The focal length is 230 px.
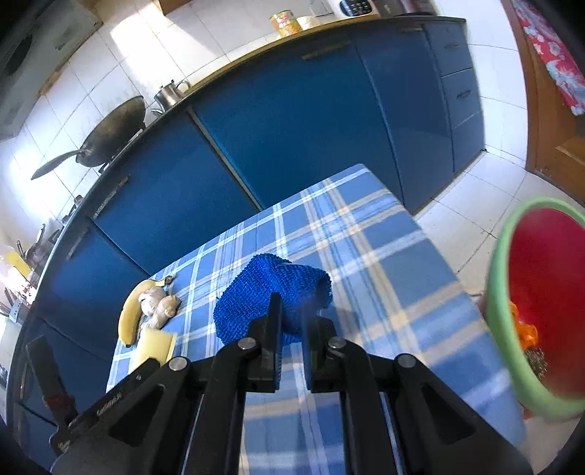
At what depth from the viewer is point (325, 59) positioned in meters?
0.427

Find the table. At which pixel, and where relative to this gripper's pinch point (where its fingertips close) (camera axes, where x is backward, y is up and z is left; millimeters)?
(402,278), offset (-43, 6, -94)

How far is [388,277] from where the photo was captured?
0.180 metres

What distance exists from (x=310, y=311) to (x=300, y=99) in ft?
1.744

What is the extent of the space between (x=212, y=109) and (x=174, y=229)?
1.034 feet

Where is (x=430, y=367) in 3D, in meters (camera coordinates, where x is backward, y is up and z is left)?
(-0.115, -0.087, -0.097)

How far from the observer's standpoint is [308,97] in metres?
0.474

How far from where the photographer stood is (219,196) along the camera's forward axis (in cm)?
53.5

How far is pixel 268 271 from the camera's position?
14.0 cm

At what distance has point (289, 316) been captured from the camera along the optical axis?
116mm

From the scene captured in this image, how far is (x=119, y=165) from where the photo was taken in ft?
1.286

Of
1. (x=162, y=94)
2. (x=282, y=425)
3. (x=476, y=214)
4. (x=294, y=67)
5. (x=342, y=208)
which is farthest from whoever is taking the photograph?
(x=476, y=214)

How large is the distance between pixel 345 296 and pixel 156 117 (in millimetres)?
1021

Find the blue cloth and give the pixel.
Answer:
(269, 289)

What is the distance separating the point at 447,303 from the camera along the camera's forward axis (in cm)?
13.8

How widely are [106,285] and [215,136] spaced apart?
21.86 inches

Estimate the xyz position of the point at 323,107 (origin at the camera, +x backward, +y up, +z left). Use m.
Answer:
(-0.500, 0.345, -0.082)

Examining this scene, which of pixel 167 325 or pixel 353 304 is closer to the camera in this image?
pixel 353 304

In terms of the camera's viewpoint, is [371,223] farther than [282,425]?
Yes
